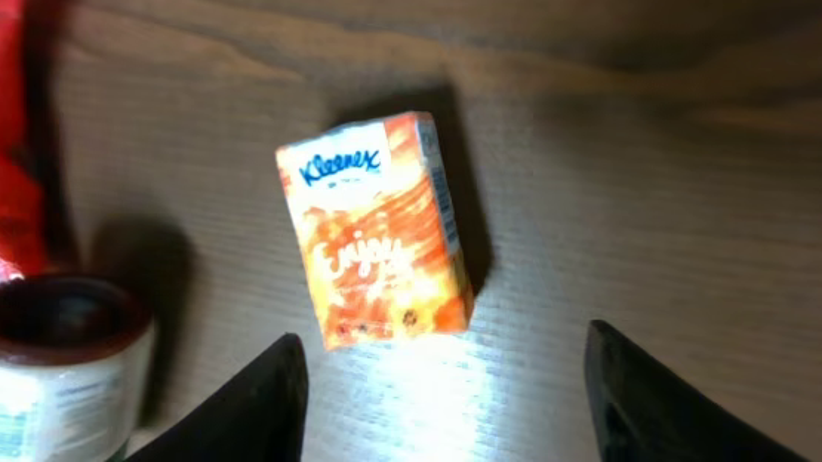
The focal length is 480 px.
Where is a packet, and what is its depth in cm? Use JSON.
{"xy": [360, 173], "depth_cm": 15.7}
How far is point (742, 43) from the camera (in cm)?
14.8
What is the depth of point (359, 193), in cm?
15.8
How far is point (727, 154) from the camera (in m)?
0.154
